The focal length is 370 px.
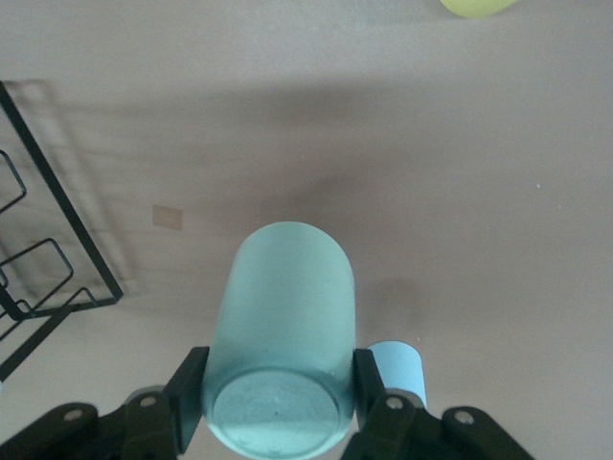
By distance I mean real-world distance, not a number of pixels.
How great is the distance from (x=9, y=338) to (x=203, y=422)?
0.259 metres

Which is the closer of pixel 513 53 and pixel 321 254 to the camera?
pixel 321 254

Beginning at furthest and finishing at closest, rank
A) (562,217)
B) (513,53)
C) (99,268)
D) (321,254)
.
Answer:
(99,268), (562,217), (513,53), (321,254)

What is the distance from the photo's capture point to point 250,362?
121mm

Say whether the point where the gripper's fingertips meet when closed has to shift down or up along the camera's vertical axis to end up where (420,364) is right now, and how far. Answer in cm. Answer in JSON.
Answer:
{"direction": "down", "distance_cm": 9.3}

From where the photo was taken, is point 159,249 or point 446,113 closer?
point 446,113

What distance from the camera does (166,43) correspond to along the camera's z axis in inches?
11.77

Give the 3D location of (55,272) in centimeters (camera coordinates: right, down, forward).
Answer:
(-27.7, 4.5, 40.1)

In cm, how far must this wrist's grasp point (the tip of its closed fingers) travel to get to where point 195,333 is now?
29.7

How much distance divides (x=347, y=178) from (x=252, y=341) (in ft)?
0.780

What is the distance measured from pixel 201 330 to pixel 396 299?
22.3cm

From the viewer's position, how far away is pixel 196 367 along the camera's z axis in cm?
13.7

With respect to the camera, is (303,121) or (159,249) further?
(159,249)

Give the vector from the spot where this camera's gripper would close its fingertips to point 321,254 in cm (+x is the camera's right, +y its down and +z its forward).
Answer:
(1.7, -4.9, 1.3)

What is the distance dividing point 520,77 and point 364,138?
0.439 feet

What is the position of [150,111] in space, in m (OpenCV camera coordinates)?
(-0.139, -0.105, 0.323)

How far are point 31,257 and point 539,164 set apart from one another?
0.516 metres

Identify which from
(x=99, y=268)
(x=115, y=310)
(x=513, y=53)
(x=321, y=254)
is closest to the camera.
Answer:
(x=321, y=254)

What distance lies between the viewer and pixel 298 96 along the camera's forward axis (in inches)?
12.32

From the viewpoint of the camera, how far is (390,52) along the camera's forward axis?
295 mm

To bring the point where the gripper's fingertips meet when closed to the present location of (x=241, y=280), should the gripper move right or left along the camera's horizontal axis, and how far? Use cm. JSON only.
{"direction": "left", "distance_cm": 1.9}

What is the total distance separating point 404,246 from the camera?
1.214ft

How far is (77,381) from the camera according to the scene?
1.553 feet

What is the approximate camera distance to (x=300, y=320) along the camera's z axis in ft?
0.445

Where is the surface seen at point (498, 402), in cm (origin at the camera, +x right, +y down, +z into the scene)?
(23.7, 21.5, 46.0)

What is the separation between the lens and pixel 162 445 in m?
0.089

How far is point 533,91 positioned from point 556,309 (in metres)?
0.234
